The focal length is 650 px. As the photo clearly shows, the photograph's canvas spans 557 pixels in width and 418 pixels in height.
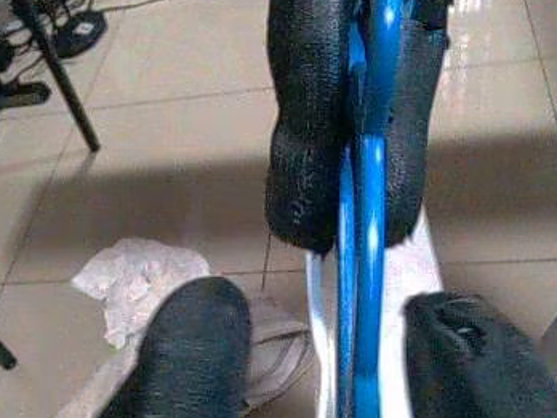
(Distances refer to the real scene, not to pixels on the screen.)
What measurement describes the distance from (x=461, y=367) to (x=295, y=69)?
0.06m

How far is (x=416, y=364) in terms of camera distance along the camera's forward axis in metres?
0.09

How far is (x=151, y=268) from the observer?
112.2 centimetres

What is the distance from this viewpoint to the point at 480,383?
0.07 m

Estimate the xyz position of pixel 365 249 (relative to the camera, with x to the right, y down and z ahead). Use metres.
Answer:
(0.012, 0.006, 0.092)

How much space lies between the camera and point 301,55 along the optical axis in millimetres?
113

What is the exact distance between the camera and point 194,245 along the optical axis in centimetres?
117.9

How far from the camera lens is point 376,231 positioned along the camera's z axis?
0.299 ft

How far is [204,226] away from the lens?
120.5cm

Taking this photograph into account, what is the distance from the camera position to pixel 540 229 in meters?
1.06

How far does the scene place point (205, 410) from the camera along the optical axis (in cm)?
6.8

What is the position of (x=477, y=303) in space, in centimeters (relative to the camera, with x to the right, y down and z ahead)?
(2.6, 1.2, 8.4)

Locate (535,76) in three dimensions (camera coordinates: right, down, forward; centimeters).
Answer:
(50.3, -25.8, 129.9)
